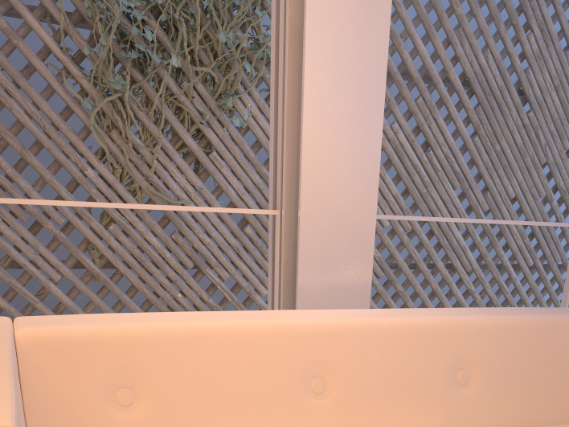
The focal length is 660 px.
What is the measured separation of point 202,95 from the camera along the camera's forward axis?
2851 mm

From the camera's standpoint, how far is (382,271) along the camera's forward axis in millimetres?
3256

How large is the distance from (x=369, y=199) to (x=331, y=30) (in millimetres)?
256

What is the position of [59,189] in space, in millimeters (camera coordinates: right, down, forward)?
(-786, -70, 2594)

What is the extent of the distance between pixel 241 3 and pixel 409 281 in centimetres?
130

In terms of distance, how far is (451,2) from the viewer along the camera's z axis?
3.37 metres

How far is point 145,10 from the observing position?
274cm

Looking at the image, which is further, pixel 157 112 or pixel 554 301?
pixel 554 301

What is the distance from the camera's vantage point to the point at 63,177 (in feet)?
13.1

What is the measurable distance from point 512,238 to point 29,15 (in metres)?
2.31

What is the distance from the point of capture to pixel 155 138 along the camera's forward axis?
2768mm

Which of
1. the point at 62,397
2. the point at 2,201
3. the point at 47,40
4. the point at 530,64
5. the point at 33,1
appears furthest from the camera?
the point at 33,1

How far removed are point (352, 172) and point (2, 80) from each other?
164 cm

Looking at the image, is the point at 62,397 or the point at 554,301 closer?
the point at 62,397

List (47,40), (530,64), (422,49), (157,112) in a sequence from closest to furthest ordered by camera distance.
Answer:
(47,40) → (157,112) → (422,49) → (530,64)

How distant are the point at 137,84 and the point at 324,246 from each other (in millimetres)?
1634

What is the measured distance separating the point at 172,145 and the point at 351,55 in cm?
165

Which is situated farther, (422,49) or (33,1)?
(33,1)

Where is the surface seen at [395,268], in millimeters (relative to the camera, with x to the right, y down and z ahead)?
(538, 243, 3396)

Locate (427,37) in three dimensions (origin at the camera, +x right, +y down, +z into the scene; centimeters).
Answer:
(61, -68, 338)

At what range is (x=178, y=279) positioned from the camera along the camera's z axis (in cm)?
278

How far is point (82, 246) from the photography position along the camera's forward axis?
2.68 meters

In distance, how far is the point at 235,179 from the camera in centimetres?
290
